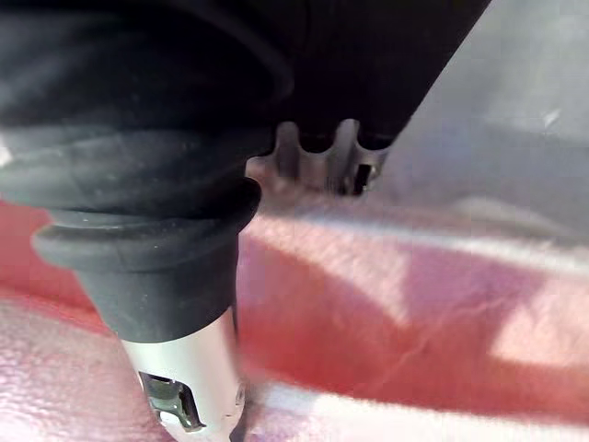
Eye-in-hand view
Operator: What's the camera depth reading for the spot at pixel (163, 301)? In mm, please.
Robot: ~58 millimeters
Operator: what depth is the spot at pixel (219, 303) at
In mm, please.
Robot: ~68 millimeters
Operator: Looking at this photo, what's the depth of the spot at pixel (49, 52)? In mm, please.
Robot: ~35 millimeters
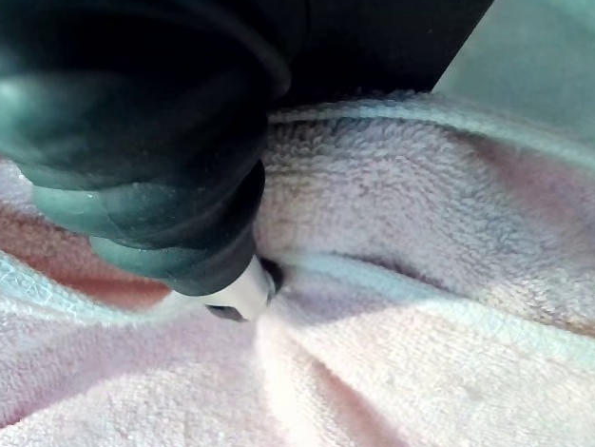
Operator: What's the camera depth reading for the spot at pixel (205, 227)? In mm, please.
Robot: ~61 millimeters
Operator: what depth is the spot at pixel (209, 374) at
In mm, please.
Robot: ~105 millimeters
Operator: Looking at this photo, what's the depth of the spot at pixel (82, 348)? In mm, please.
Robot: ~98 millimeters
